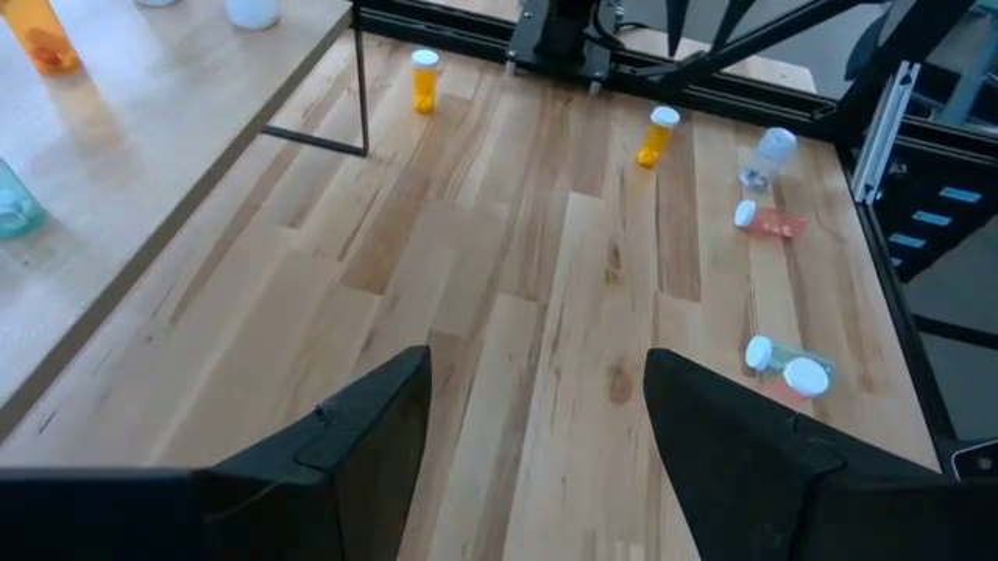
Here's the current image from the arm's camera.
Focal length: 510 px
**With the orange bottle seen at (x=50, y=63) as the goal, is the required motion of the white cap seen at (x=805, y=376) to the left or to the right in the image?**
Left.

**When the orange bottle is moved to the white cap seen at (x=805, y=376), is the motion up or down in the image?**
Down.

